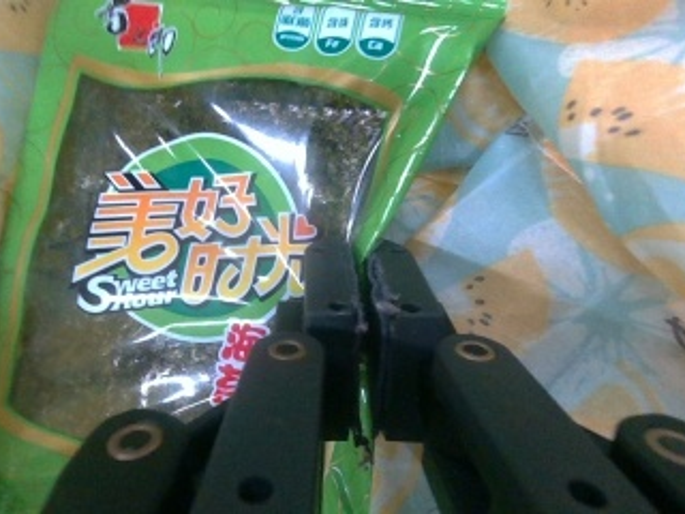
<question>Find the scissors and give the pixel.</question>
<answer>No scissors in view, so I can't say.</answer>
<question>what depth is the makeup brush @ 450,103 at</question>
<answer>I can't see the makeup brush here.</answer>
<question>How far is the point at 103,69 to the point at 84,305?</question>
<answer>approx 0.052 metres</answer>
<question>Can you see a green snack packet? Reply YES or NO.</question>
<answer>YES</answer>
